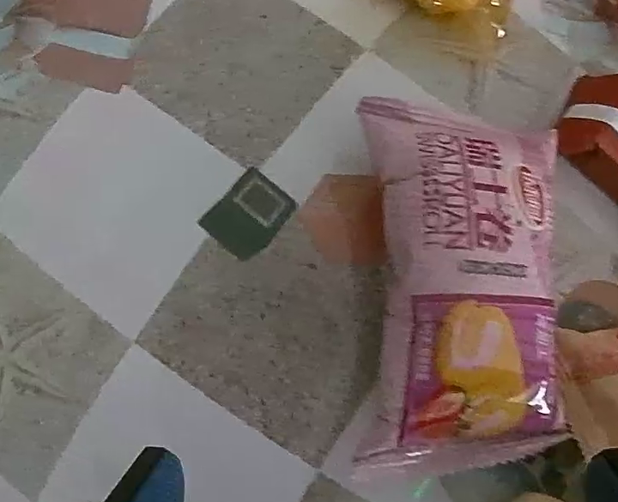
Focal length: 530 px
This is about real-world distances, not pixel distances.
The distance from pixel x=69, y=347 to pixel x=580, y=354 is 15.4cm.
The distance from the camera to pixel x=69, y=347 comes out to 14.2cm.
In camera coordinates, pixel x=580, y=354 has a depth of 14.4cm.
